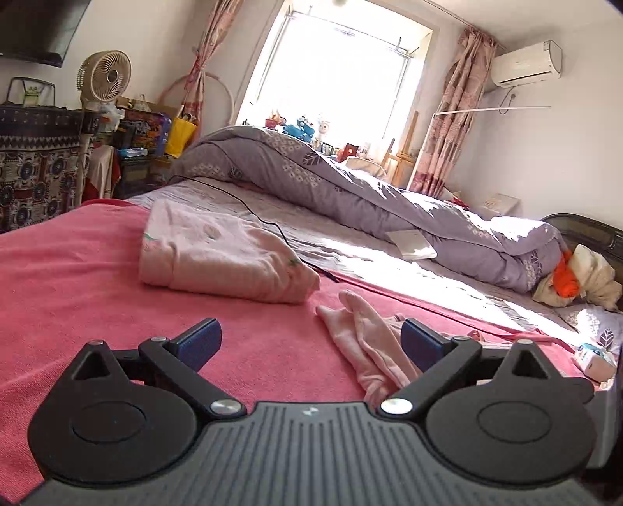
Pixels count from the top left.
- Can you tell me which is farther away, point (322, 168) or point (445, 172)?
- point (445, 172)
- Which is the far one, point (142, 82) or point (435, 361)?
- point (142, 82)
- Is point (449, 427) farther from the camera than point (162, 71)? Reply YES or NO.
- NO
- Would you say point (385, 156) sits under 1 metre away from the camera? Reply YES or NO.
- NO
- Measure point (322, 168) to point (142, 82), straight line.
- 1.86 metres
